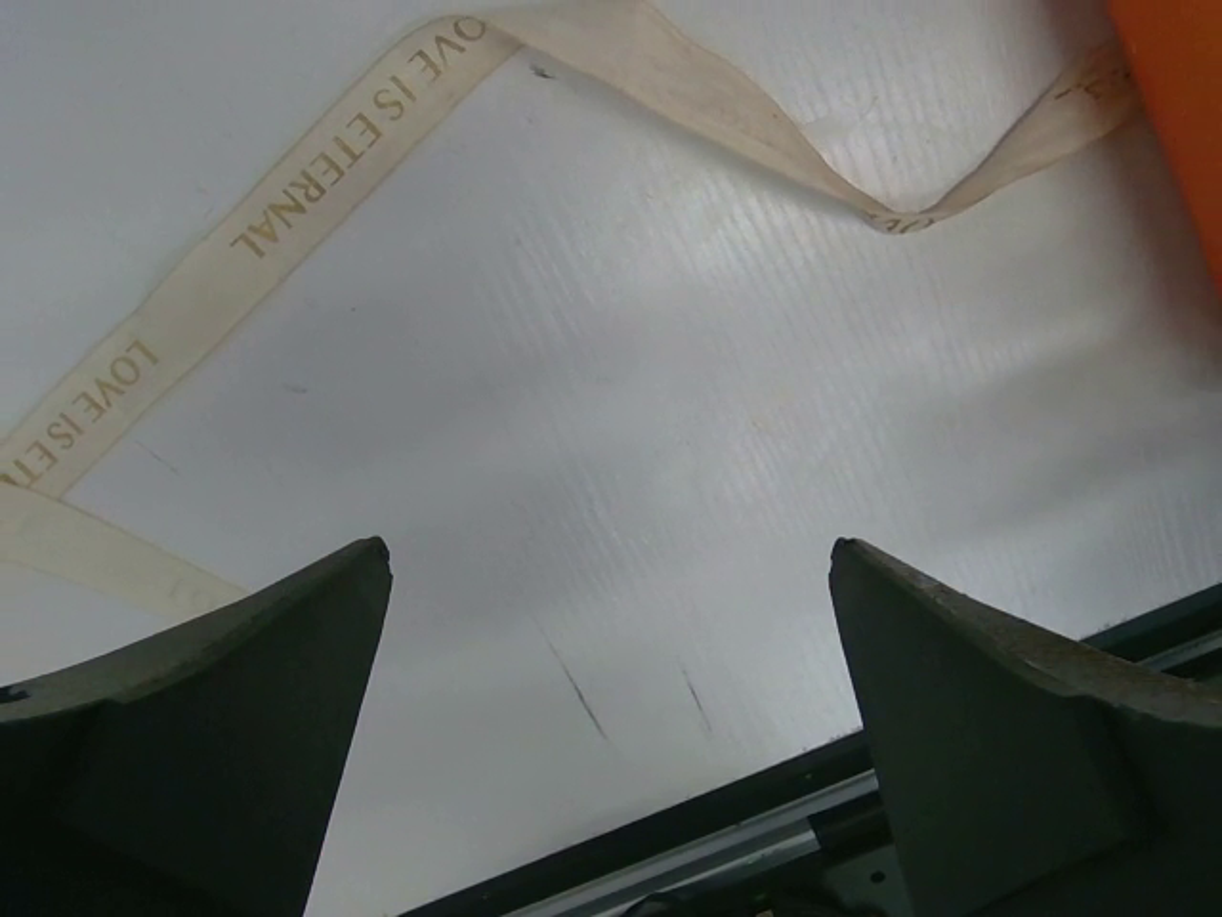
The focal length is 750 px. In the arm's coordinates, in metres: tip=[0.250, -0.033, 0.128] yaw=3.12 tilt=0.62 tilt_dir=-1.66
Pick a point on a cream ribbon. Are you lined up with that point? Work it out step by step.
Cream ribbon: at (621, 42)
Spot straight below the gripper: (597, 430)
Error right in the picture: about 0.008 m
Error up in the picture: about 0.122 m
Picture right, in the arm's axes = (cos(yaw), sin(yaw)) = (cos(3.12), sin(3.12)) = (-1.000, 0.022)
Picture up, in the arm's axes = (-sin(yaw), cos(yaw)) = (-0.022, -1.000)
Move = error right * picture right + error up * picture up = 0.008 * (-1.000, 0.022) + 0.122 * (-0.022, -1.000) = (-0.011, -0.122) m
New position = tip + move = (0.250, -0.033) + (-0.011, -0.122) = (0.239, -0.155) m
Distance to move = sqrt((-0.011)^2 + (-0.122)^2) = 0.122 m
Lined up (within 0.02 m)? 0.122 >= 0.02, so no
